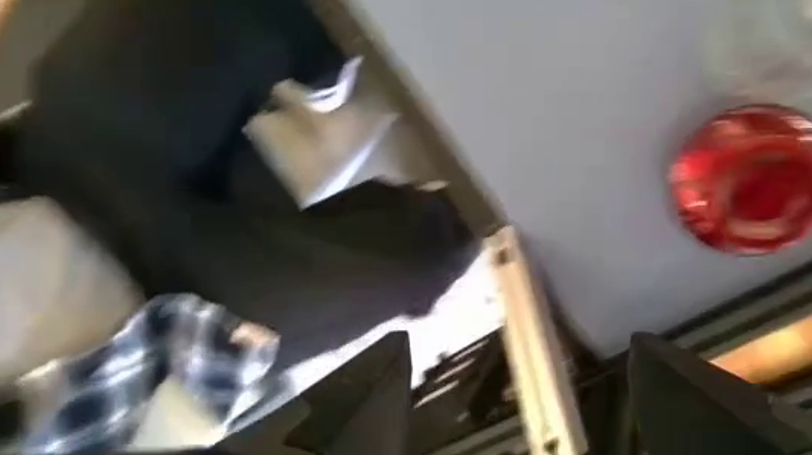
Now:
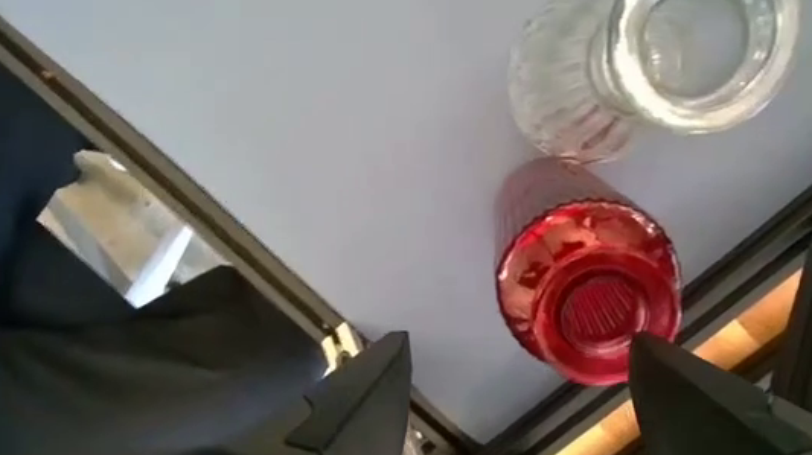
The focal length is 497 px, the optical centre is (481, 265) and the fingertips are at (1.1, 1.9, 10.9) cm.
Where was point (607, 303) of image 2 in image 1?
[766, 192]
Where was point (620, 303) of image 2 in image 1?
[778, 192]
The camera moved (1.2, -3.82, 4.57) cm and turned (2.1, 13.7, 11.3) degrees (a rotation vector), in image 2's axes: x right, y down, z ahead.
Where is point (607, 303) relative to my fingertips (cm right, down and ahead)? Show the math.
Match in image 1: (766, 192)
Lens distortion: small
With the camera's turn undone = (766, 192) rotated by (-2.1, -13.7, -11.3) degrees = (609, 178)
Shift in y = 178 − 303 = -125 px
Pixels from centre = 178 − 265 = -87 px
Depth = (focal length × move down − pixels from centre × move ahead) ÷ shift = (497 × (-3.82) − (-87) × 4.57) ÷ (-125) = (-1898.54 − (-397.59)) ÷ (-125) = -1500.95 ÷ (-125) = 12.0 cm
Right of the camera = (x − centre x) × depth ÷ focal length = (607 − 481) × 12.0 ÷ 497 = 3.0 cm
Down from the camera = (y − centre y) × depth ÷ focal length = (303 − 265) × 12.0 ÷ 497 = 0.9 cm
From the fingertips = (right, down, depth) − fingertips = (3.0, 0.9, 12.0) − (1.1, 1.9, 10.9) = (1.9, -1.0, 1.1) cm
If I closed now, would that point be between the fingertips? maybe
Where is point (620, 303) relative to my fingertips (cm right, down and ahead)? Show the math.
Match in image 1: (778, 192)
Lens distortion: small
With the camera's turn undone = (778, 192) rotated by (-2.1, -13.7, -11.3) degrees = (618, 177)
Shift in y = 177 − 303 = -126 px
Pixels from centre = 177 − 265 = -88 px
Depth = (focal length × move down − pixels from centre × move ahead) ÷ shift = (497 × (-3.82) − (-88) × 4.57) ÷ (-126) = (-1898.54 − (-402.16)) ÷ (-126) = -1496.38 ÷ (-126) = 11.9 cm
Right of the camera = (x − centre x) × depth ÷ focal length = (620 − 481) × 11.9 ÷ 497 = 3.3 cm
Down from the camera = (y − centre y) × depth ÷ focal length = (303 − 265) × 11.9 ÷ 497 = 0.9 cm
From the fingertips = (right, down, depth) − fingertips = (3.3, 0.9, 11.9) − (1.1, 1.9, 10.9) = (2.2, -1.0, 1.0) cm
If I closed now, would that point be between the fingertips? maybe
